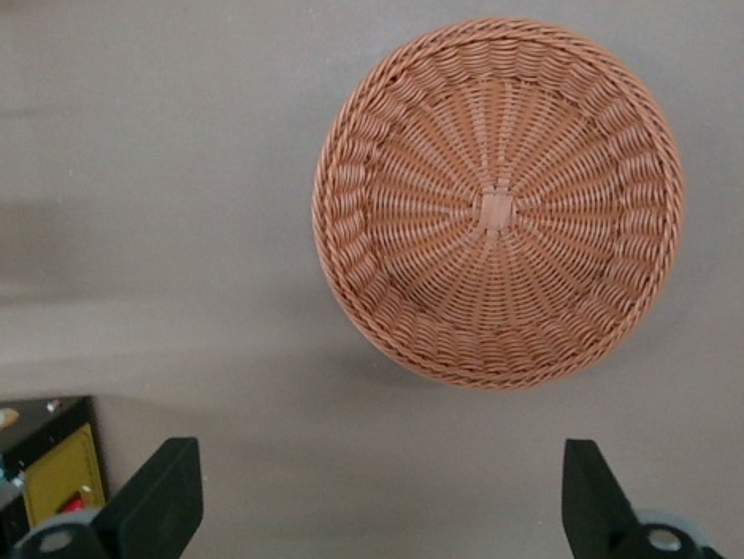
how far left right up down to get on the reddish-brown wicker basket at (498, 202)
A rough figure will do. Write numbers in words. right by seven centimetres and up by three centimetres
